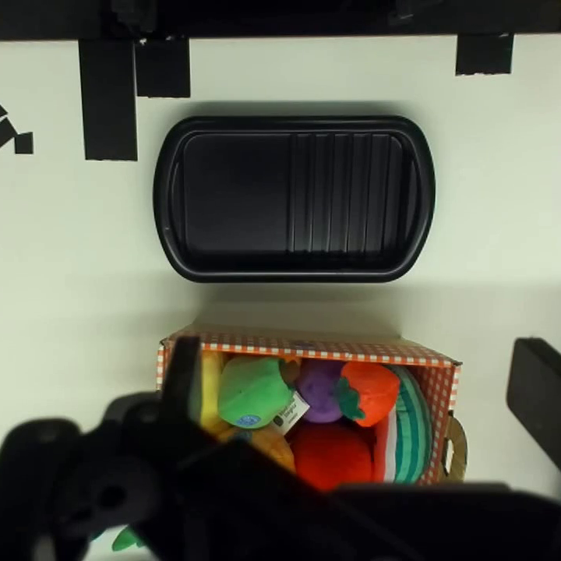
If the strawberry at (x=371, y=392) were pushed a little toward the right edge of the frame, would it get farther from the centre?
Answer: yes
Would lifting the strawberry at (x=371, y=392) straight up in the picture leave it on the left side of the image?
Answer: no
